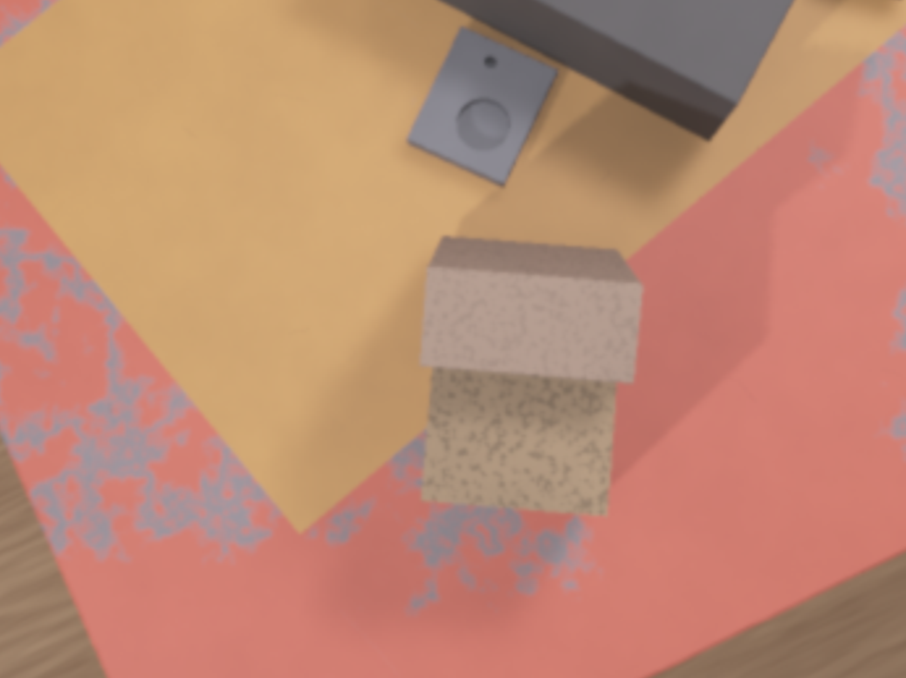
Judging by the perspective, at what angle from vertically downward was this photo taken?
5 deg
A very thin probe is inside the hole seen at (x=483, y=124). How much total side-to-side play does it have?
26 millimeters
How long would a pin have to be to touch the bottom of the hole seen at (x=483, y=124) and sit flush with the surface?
8 millimeters
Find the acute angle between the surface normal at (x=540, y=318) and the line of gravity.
15 deg
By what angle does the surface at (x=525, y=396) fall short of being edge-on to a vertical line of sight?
90 deg
